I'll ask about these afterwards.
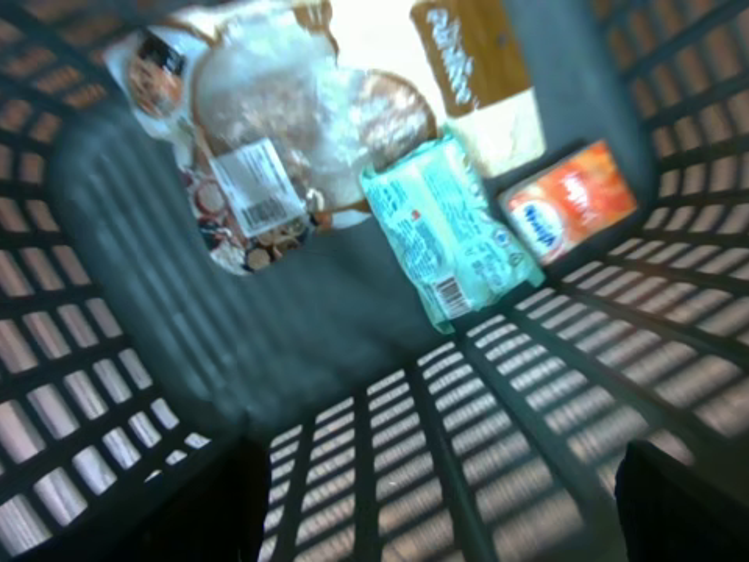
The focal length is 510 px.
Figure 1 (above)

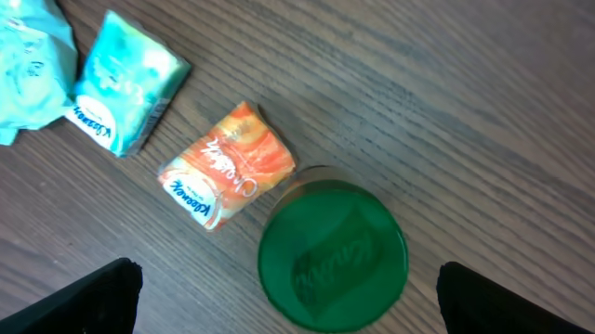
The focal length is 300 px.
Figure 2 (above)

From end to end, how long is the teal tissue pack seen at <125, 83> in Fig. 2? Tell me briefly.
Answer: Estimated 7.3 cm.
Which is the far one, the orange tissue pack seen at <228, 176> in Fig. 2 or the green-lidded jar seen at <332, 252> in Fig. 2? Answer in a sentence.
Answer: The orange tissue pack is further.
